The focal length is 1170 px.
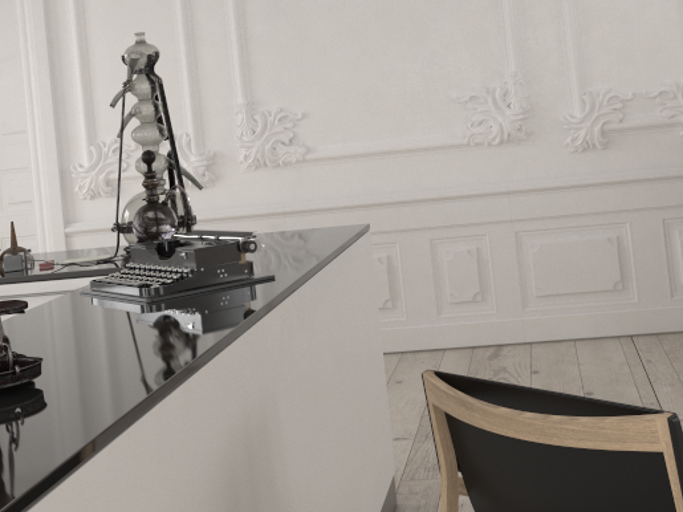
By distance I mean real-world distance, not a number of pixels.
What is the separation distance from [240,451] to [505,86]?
4.14m

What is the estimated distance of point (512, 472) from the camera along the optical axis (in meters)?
2.05

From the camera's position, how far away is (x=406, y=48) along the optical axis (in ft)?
19.5

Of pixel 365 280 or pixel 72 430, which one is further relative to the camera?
pixel 365 280

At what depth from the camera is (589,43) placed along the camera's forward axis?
5.81 metres

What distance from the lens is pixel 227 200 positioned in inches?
245

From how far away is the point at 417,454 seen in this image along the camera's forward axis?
14.4 ft

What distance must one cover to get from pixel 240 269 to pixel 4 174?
4718 mm

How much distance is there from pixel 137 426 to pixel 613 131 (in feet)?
15.2

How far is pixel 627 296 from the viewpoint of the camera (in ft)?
19.5

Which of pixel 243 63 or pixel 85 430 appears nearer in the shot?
pixel 85 430

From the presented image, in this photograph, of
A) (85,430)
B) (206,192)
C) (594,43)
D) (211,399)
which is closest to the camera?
(85,430)

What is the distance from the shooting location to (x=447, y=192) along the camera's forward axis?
5.99m

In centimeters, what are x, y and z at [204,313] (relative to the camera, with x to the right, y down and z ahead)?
(-26, 11, 229)

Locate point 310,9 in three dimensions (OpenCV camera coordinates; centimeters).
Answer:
(-16, -127, 601)

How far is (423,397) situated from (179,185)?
215cm

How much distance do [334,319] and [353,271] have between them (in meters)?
0.37

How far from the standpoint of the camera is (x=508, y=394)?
198 centimetres

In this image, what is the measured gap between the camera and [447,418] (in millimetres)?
2139

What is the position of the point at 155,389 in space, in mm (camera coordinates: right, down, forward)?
(-255, 180, 1665)

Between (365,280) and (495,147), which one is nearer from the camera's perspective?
(365,280)

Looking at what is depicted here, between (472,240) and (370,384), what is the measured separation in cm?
262

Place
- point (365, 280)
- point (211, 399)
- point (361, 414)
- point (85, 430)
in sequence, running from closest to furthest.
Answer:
point (85, 430)
point (211, 399)
point (361, 414)
point (365, 280)
